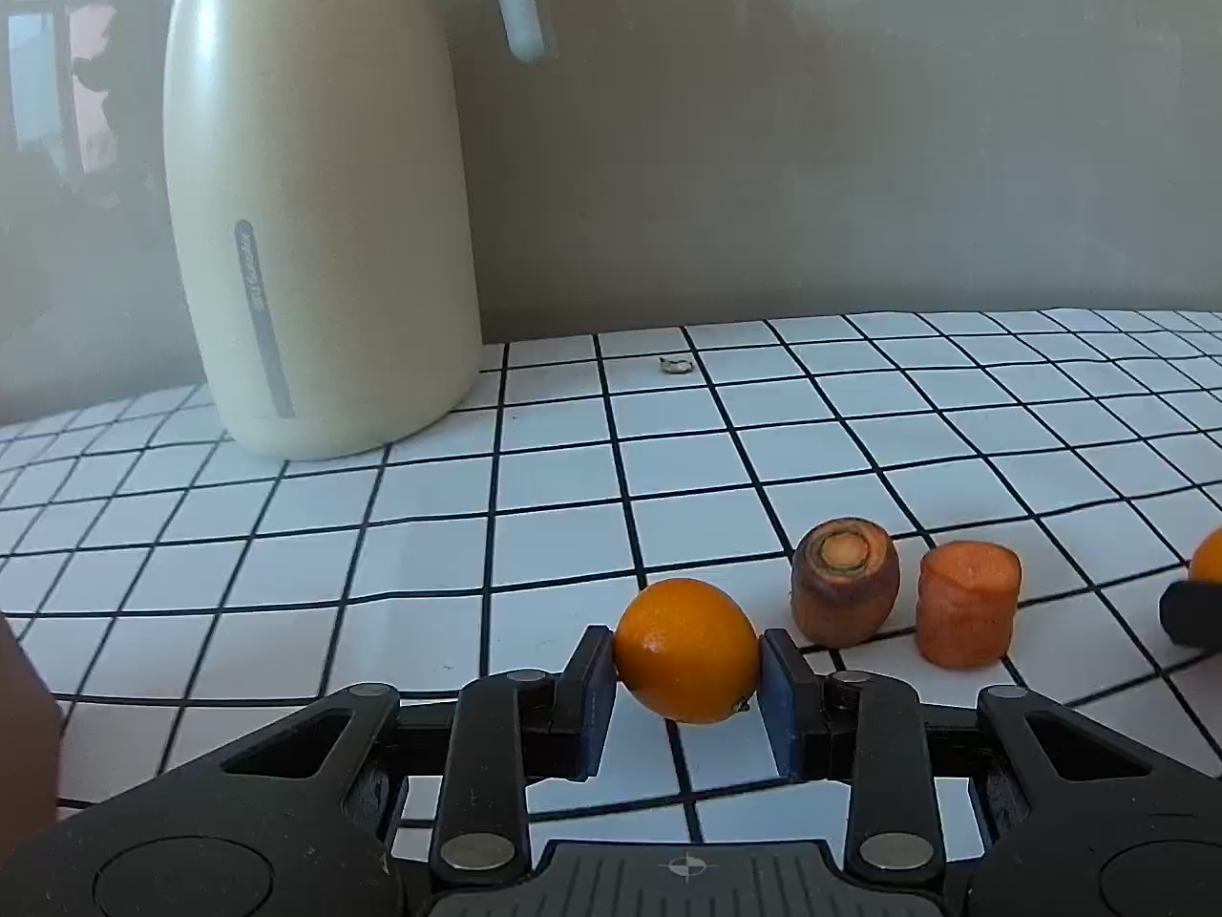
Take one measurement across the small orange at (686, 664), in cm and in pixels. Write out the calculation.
Real size ≈ 3.0 cm
Edges: (686, 579), (686, 722)
Size in pixels = 722 − 579 = 143 px
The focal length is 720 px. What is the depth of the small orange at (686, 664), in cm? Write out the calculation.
Depth = focal length × real size ÷ size in pixels = 720 × 3.0 ÷ 143 = 15.1 cm
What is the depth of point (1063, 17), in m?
0.340
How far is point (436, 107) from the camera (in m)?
0.244
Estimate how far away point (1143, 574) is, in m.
0.211
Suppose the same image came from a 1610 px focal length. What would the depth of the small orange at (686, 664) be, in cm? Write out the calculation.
Depth = focal length × real size ÷ size in pixels = 1610 × 3.0 ÷ 143 = 33.8 cm
